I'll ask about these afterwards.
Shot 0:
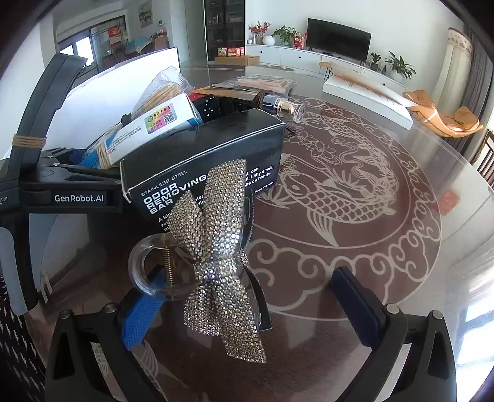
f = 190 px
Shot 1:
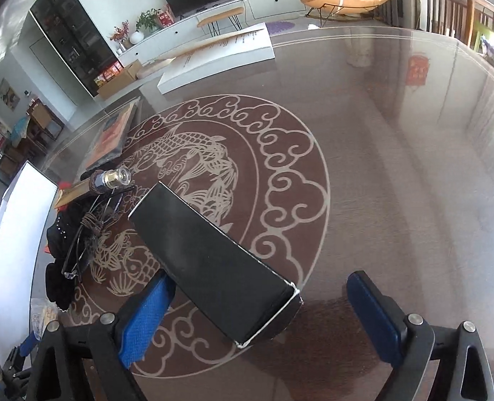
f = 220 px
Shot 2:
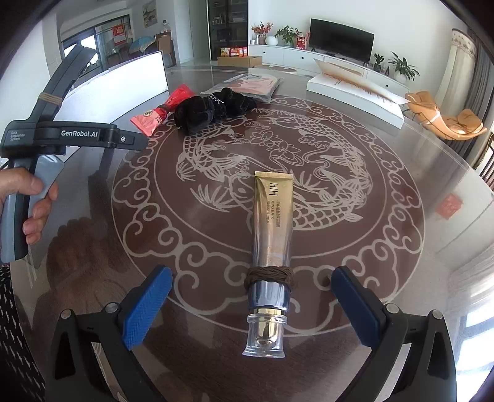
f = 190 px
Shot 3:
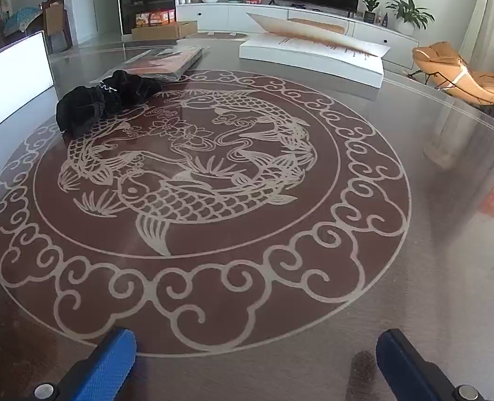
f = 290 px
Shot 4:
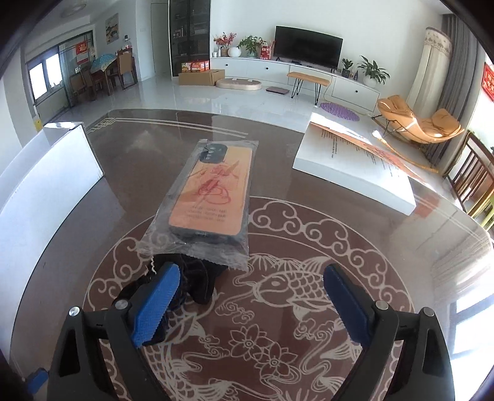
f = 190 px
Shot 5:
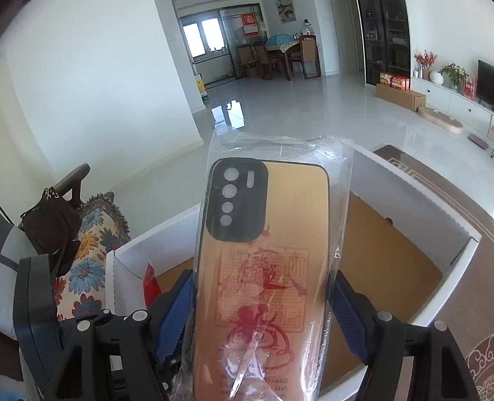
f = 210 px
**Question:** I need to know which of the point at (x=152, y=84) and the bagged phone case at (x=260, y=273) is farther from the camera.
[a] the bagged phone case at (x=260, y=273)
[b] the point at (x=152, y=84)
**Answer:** b

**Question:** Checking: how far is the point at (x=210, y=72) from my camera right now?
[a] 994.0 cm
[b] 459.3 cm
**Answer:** b

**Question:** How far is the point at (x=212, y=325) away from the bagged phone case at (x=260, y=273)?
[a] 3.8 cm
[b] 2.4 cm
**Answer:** a

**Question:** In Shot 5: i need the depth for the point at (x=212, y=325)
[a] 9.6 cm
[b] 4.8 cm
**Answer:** a

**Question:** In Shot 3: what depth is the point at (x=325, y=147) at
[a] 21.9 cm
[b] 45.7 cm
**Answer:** a

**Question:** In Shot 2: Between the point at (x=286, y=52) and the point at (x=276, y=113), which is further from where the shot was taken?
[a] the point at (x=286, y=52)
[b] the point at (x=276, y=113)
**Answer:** a

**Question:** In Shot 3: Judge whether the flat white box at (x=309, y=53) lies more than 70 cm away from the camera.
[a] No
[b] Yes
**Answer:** a

